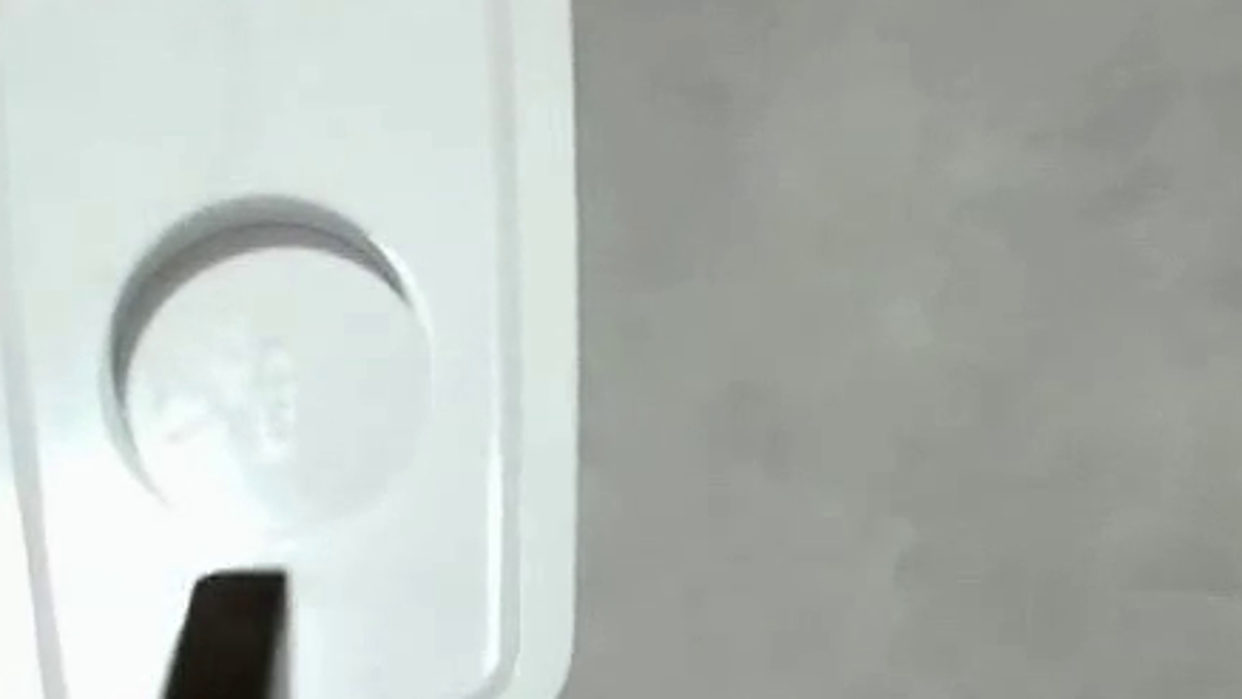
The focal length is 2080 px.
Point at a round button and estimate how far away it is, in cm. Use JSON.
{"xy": [271, 342], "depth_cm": 35.3}
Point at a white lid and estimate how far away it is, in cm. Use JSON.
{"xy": [234, 80], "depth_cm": 34.5}
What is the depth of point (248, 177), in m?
0.350
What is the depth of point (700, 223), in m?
0.393
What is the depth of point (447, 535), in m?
0.389
